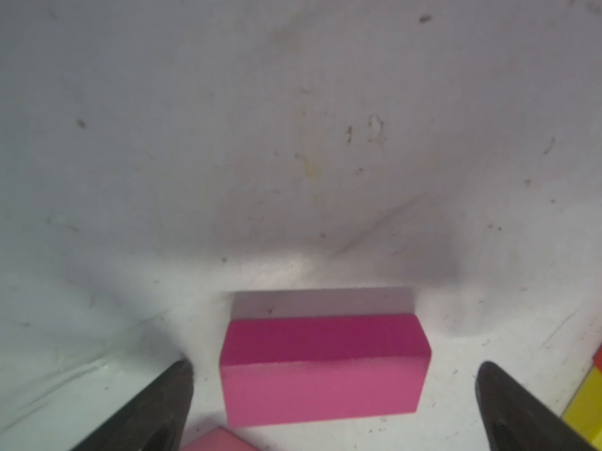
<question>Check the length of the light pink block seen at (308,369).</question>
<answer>Around 5.8cm long.</answer>
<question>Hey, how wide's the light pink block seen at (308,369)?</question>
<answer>Around 3.0cm across.</answer>
